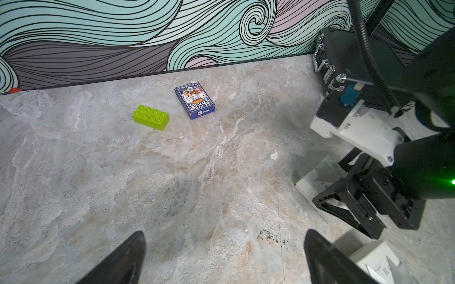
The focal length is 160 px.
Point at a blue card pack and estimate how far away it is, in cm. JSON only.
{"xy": [198, 104], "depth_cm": 35.2}
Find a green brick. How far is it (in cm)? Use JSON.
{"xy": [149, 116], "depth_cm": 32.0}
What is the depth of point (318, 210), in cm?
26.6
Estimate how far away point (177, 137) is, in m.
0.325
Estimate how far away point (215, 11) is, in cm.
41.2
